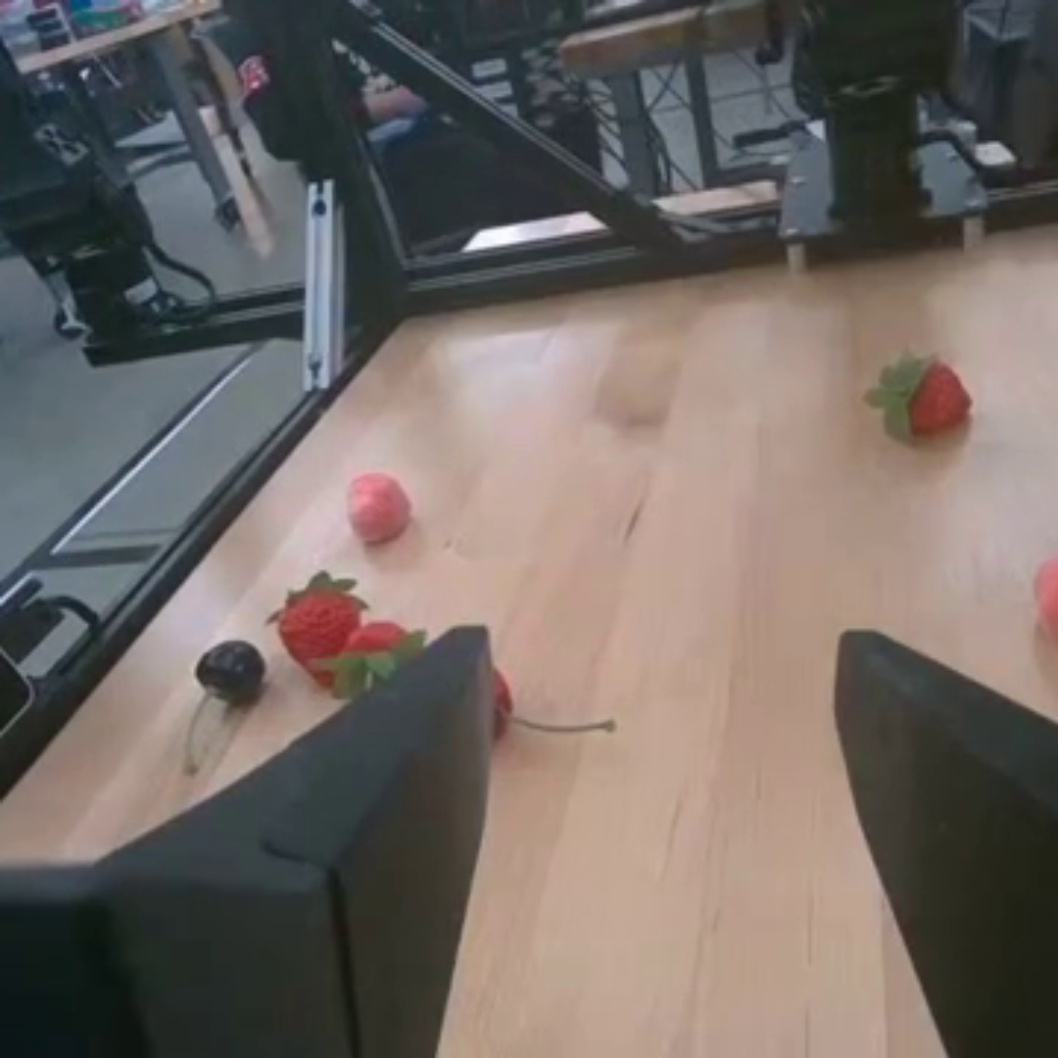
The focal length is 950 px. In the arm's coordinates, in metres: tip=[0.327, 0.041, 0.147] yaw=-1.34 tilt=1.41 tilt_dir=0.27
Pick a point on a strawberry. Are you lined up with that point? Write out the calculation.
Strawberry: at (924, 401)
Spot straight below the gripper: below the image
Error right in the image ≈ 0.114 m
Error up in the image ≈ 0.306 m
Image right, in the arm's axes = (cos(yaw), sin(yaw)) = (cos(-1.34), sin(-1.34)) = (0.229, -0.973)
Image up, in the arm's axes = (-sin(yaw), cos(yaw)) = (0.973, 0.229)
Move = error right · image right + error up · image up = 0.114 · (0.229, -0.973) + 0.306 · (0.973, 0.229) = (0.324, -0.041) m
Target = tip + move = (0.327, 0.041) + (0.324, -0.041) = (0.651, 0.000) m
Distance to move = √(0.324² + (-0.041)²) = 0.327 m
Lined up (within 0.02 m)? 0.327 ≥ 0.02, so no
